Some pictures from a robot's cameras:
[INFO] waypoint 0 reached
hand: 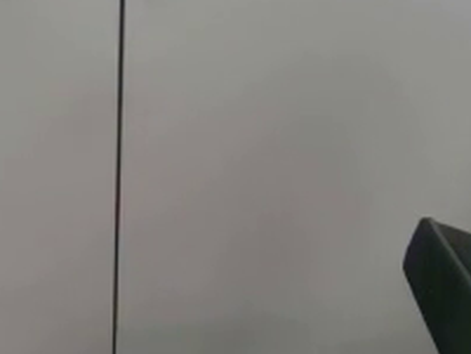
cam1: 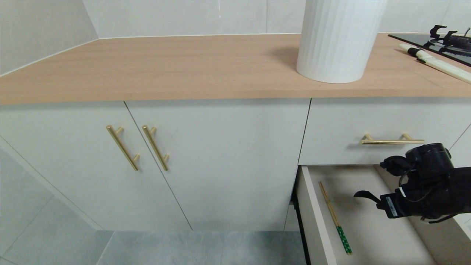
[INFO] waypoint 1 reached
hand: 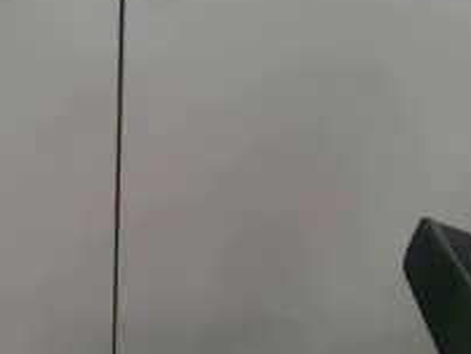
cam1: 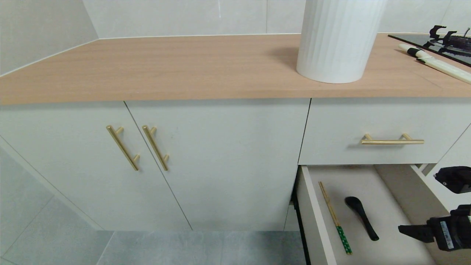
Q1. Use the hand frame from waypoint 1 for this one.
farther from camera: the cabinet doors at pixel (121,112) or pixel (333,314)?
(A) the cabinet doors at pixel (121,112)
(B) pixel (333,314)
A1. (B) pixel (333,314)

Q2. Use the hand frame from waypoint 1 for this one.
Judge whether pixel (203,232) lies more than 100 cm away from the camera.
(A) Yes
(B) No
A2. (B) No

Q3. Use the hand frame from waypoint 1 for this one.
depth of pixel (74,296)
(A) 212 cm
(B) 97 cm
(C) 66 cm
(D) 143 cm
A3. (C) 66 cm

